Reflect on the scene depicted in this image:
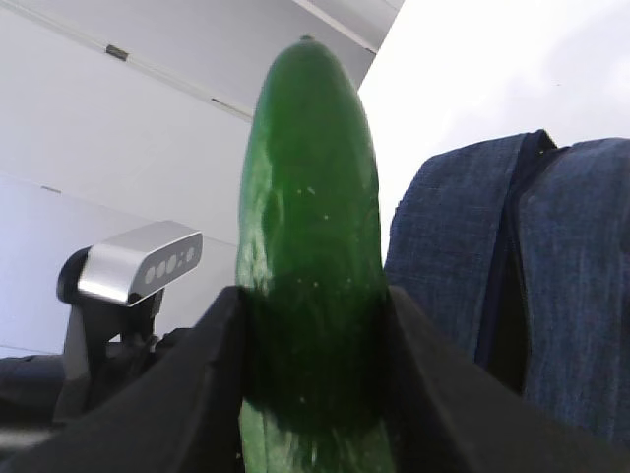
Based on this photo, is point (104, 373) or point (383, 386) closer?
point (383, 386)

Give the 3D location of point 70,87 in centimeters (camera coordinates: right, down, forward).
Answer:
(-56.8, -30.1, 112.0)

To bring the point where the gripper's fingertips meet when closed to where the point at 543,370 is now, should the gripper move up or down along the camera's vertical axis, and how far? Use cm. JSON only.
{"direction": "down", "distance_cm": 3.0}

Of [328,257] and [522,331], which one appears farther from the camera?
[522,331]

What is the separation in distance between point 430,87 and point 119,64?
861mm

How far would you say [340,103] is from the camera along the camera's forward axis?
0.109 m

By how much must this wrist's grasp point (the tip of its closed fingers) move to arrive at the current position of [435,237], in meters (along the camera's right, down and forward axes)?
(0.052, -0.017, 0.085)

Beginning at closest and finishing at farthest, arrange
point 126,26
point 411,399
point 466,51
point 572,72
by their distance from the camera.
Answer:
1. point 411,399
2. point 572,72
3. point 466,51
4. point 126,26

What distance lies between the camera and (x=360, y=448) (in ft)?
0.338

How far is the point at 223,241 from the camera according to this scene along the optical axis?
1392mm

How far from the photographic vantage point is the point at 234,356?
10.0 cm

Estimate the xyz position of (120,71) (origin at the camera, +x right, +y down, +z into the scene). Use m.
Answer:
(-0.462, -0.345, 1.142)

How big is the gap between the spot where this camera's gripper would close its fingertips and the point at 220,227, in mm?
1286

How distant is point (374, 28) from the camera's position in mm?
1379

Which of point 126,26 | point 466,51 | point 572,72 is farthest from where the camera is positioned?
point 126,26

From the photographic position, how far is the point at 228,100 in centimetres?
126.9

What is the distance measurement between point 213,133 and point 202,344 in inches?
48.94

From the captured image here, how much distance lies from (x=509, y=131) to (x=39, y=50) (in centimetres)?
105.1

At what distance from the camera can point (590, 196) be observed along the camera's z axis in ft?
0.596

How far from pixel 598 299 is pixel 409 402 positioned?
0.111 m

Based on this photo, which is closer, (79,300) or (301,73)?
(301,73)

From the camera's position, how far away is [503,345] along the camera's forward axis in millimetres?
194

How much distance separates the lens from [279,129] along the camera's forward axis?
106 millimetres

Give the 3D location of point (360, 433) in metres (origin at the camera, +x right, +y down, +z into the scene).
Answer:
(0.009, 0.046, 0.103)

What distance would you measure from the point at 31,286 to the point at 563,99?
1.307 m

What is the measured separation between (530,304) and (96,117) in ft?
3.879

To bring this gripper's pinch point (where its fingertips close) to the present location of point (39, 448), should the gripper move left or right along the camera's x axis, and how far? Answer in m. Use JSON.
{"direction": "left", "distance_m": 0.033}
